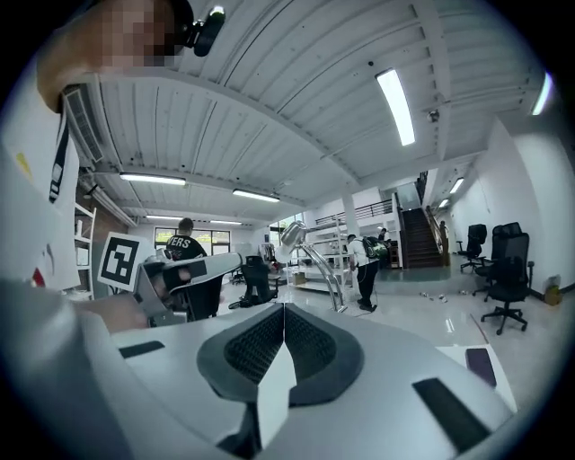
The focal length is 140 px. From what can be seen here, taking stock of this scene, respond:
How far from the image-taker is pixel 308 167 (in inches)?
106.08

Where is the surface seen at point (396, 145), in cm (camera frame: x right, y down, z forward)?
(209.6, -169.4, 185.3)

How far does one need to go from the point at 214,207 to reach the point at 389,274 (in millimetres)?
6056

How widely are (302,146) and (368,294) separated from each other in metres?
2.941

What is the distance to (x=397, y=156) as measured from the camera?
7.103 feet

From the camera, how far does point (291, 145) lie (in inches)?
80.54

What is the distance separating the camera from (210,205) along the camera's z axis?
412.8 cm

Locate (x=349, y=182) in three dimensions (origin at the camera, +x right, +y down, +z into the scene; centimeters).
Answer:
(173.9, -142.3, 337.0)

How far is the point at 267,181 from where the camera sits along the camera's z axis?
10.394 ft

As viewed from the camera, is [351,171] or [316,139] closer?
[316,139]

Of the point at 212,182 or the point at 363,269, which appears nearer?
the point at 363,269

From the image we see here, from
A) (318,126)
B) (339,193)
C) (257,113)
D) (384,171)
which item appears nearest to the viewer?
(257,113)

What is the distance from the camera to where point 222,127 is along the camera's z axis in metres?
1.531

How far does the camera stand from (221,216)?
187.73 inches

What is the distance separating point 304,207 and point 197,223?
449.7cm

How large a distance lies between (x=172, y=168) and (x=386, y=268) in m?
7.005

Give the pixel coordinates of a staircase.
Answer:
[415,235]

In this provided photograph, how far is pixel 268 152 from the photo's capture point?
218.9cm
